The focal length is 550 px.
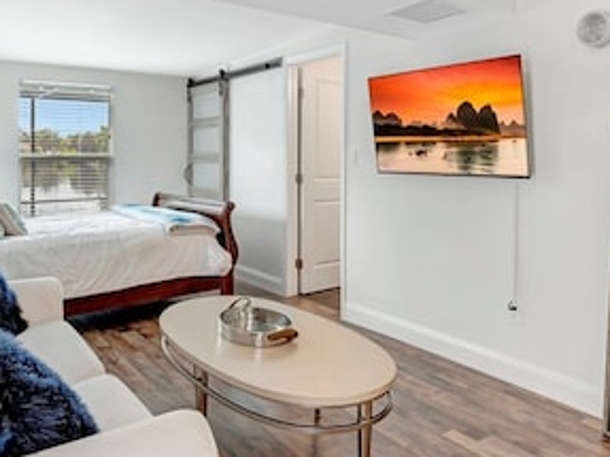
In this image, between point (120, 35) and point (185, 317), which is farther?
point (120, 35)

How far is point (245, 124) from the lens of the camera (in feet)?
17.8

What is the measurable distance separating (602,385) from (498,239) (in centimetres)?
86

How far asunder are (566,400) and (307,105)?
10.1ft

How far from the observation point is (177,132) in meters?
6.66

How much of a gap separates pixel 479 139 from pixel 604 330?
114cm

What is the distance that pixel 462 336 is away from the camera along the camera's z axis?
339 cm

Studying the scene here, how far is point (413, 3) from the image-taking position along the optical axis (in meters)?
2.59

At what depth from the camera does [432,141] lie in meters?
3.28

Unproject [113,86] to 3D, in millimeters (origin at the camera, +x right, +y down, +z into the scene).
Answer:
(-2164, -1657, 6223)

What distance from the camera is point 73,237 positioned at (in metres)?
4.01

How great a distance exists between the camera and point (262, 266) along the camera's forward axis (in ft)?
17.6

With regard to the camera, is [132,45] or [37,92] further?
[37,92]

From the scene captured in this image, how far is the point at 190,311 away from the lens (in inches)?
109

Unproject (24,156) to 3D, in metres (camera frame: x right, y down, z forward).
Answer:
(-2.93, -0.80, 5.89)

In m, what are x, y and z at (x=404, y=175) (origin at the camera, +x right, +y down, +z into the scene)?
(0.68, -0.37, 3.63)

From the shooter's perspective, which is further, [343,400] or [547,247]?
[547,247]

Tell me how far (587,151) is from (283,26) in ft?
7.99

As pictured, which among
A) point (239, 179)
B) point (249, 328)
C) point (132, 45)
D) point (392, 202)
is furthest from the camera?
point (239, 179)

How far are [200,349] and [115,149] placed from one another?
15.2ft

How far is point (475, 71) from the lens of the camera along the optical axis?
114 inches

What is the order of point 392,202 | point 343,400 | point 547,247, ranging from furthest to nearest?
point 392,202 → point 547,247 → point 343,400

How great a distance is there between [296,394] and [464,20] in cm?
220
